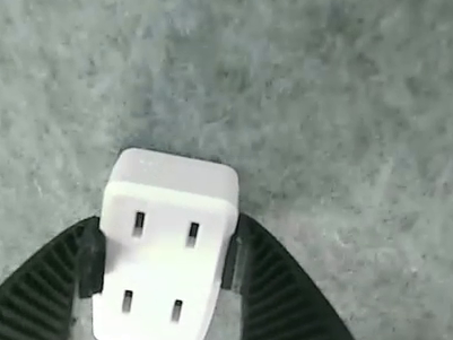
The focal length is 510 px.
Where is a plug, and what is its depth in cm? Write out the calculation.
Position in the image: (170, 210)
Opposite edges: (106, 246), (222, 268)
Apparent size = sqrt((222 - 106)^2 + (268 - 246)^2) = 118 px
Physical size ≈ 2.7 cm
Depth = focal length * physical size / apparent size = 510 * 2.7 / 118 = 11.7 cm
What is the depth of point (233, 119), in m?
0.113
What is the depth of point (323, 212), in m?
0.125
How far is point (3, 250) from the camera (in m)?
0.131
